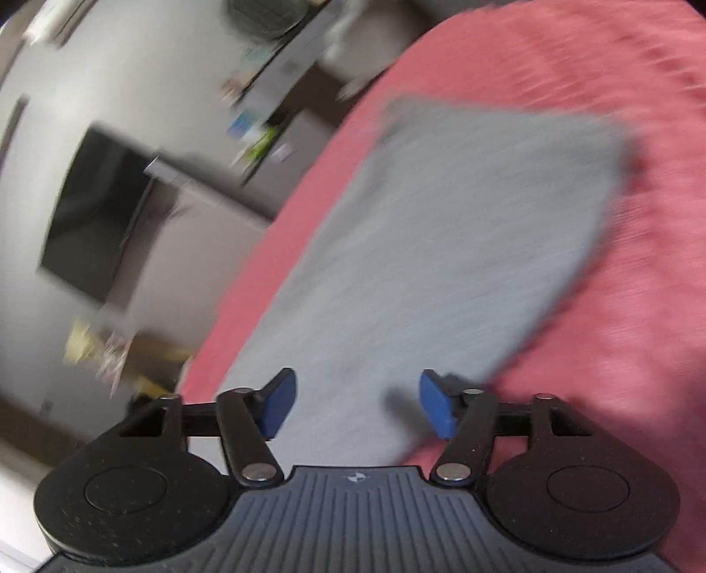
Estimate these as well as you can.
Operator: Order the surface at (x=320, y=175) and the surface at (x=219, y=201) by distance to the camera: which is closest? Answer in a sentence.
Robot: The surface at (x=320, y=175) and the surface at (x=219, y=201) differ in depth, and the closer of them is the surface at (x=320, y=175).
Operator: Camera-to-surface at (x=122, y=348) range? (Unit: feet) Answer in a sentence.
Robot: The distance between the camera and the surface at (x=122, y=348) comes out to 5.4 ft.
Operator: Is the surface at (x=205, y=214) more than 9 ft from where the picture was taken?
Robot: no
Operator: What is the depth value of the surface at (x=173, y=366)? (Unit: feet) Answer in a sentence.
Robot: The estimated depth of the surface at (x=173, y=366) from the camera is 6.8 ft.
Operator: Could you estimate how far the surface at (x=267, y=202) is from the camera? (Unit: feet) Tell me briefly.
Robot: The surface at (x=267, y=202) is at a depth of 5.5 ft.
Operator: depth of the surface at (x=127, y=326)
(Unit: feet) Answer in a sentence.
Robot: Seen from the camera, the surface at (x=127, y=326) lies at a depth of 6.1 ft.
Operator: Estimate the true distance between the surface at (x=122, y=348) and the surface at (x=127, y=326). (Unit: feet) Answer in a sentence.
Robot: The distance separating the surface at (x=122, y=348) and the surface at (x=127, y=326) is roughly 1.0 ft.
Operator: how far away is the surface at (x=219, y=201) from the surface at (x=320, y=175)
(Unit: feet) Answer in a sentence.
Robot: Measured point to point, the surface at (x=320, y=175) and the surface at (x=219, y=201) are 4.0 ft apart.
